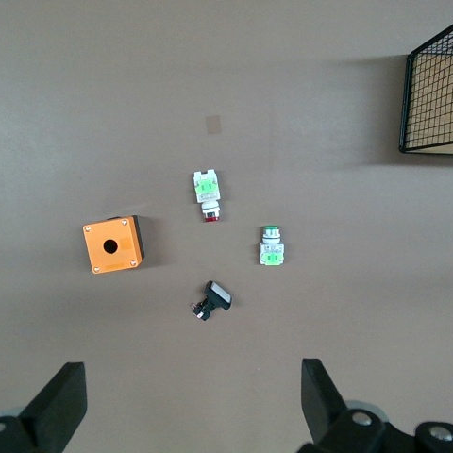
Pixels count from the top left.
The left/right gap between the gripper fingers and the orange box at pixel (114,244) measures 151 mm left.
In the gripper's forward direction, the gap from the tips to the orange box measures 398 mm.
In the end effector's frame, the orange box's up/down displacement from the approach line is 5 mm up.
